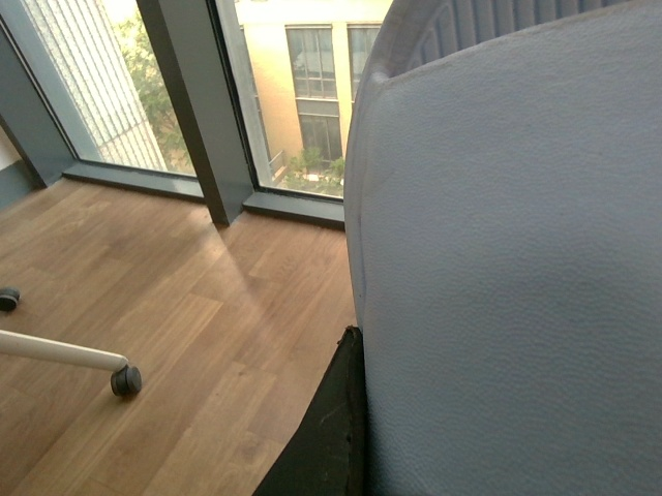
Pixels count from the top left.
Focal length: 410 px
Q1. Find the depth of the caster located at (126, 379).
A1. 791 mm from the camera.

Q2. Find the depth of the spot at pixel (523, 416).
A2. 61 mm from the camera.

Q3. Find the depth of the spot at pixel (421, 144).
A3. 69 mm from the camera.

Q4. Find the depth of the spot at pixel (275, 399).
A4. 752 mm from the camera.

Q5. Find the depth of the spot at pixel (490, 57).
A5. 66 mm from the camera.

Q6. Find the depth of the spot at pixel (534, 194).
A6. 60 mm from the camera.

